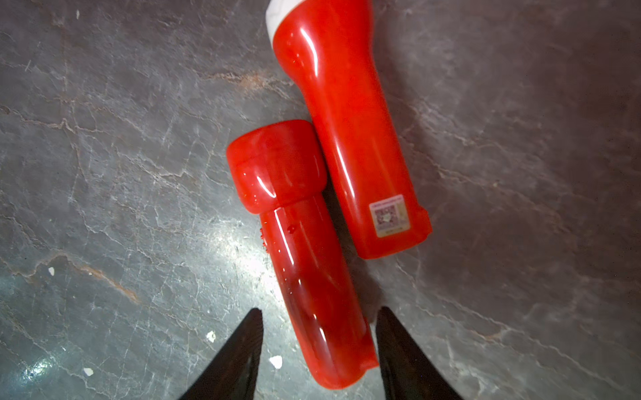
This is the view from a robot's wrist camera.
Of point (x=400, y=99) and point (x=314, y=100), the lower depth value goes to point (x=314, y=100).
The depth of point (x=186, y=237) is 154 millimetres.
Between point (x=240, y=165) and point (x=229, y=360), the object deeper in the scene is point (x=240, y=165).
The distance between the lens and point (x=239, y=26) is 139 millimetres.
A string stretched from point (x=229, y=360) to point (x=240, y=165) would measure 67 millimetres.
